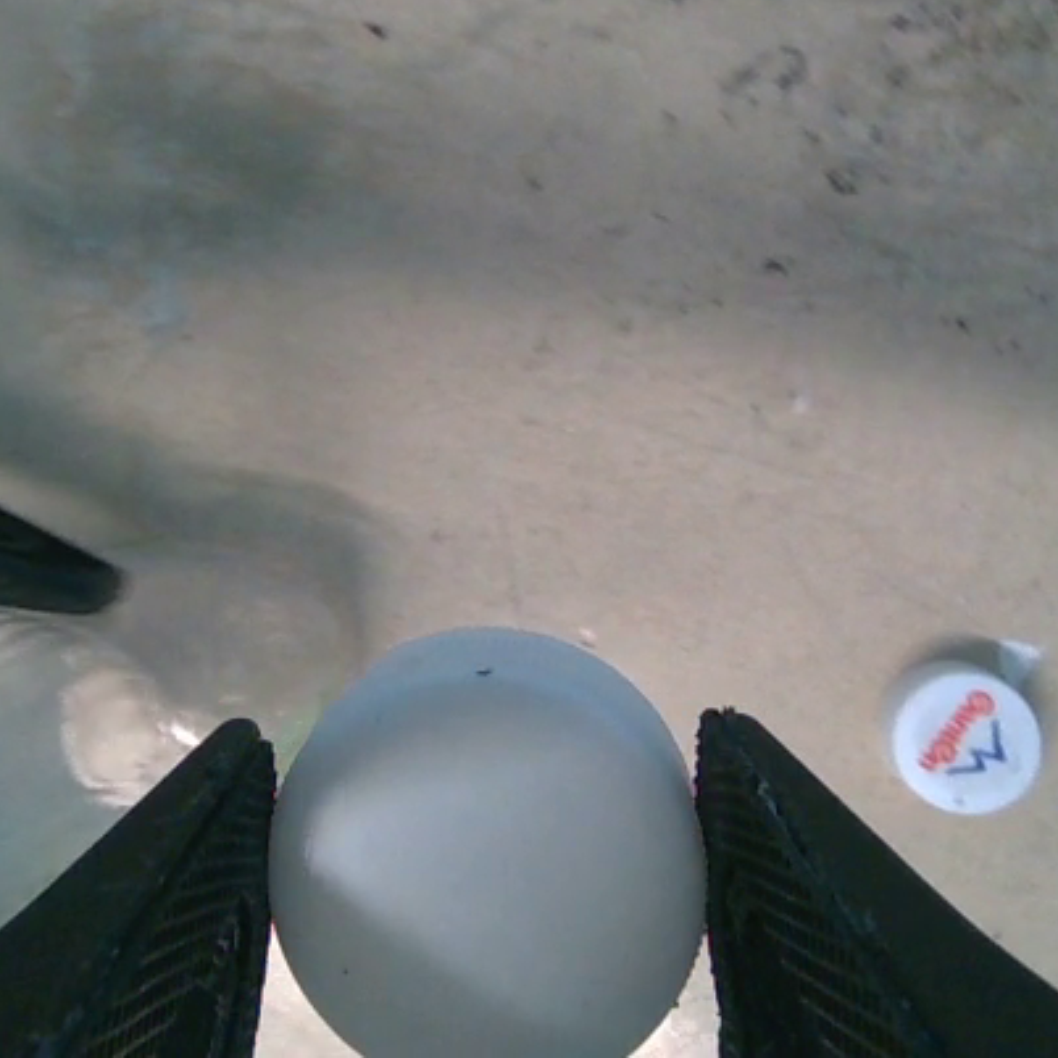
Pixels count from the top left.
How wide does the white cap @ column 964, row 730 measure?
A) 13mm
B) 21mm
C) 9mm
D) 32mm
D

